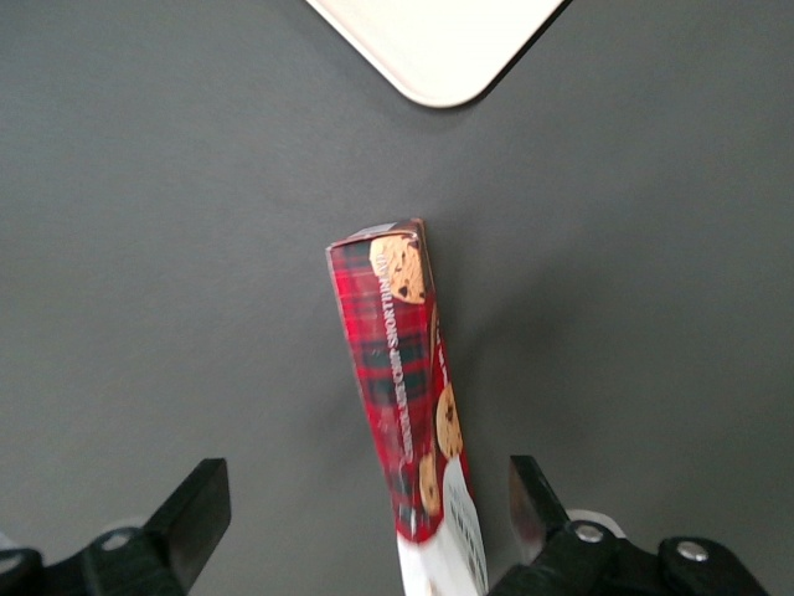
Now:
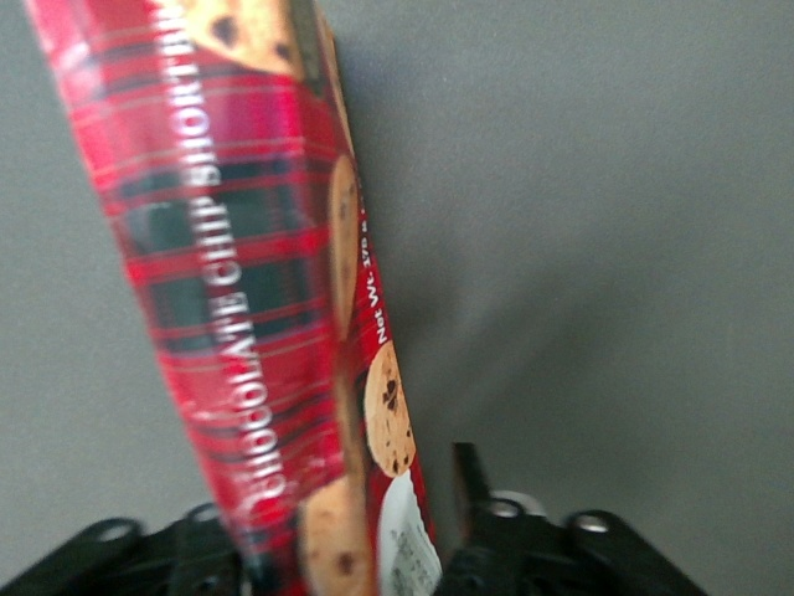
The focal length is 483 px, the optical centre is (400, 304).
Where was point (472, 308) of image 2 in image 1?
[494, 362]
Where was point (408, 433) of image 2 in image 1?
[458, 434]
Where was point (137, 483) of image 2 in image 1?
[296, 462]
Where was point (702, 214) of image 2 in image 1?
[627, 309]
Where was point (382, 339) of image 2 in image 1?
[446, 383]
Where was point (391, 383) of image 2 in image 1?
[450, 407]
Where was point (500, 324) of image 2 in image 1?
[510, 371]
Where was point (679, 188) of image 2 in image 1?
[613, 295]
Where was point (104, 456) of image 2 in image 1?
[278, 446]
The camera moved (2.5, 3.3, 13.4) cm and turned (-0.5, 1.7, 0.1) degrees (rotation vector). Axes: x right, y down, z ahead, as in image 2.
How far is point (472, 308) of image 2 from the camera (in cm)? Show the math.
In image 1: (494, 362)
Lens distortion: small
With the camera's turn undone = (494, 362) rotated by (0.5, -1.7, -0.1) degrees = (479, 357)
Parallax in y = 357 - 308 = 49 px
Pixels from centre = 357 - 304 = 53 px
Depth = (focal length * move down - pixels from centre * move ahead) / parallax = (483 * 3.3 - 53 * 13.4) / 49 = (1593.9 - 710.2) / 49 = 883.7 / 49 = 18.0 cm
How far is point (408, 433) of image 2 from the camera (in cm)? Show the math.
In image 1: (458, 434)
Lens distortion: small
With the camera's turn undone = (458, 434) rotated by (0.5, -1.7, -0.1) degrees = (444, 429)
Parallax in x = 444 - 408 = 36 px
Pixels from centre = 444 - 400 = 44 px
Depth = (focal length * move right - pixels from centre * move ahead) / parallax = (483 * 2.5 - 44 * 13.4) / 36 = (1207.5 - 589.6) / 36 = 617.9 / 36 = 17.2 cm
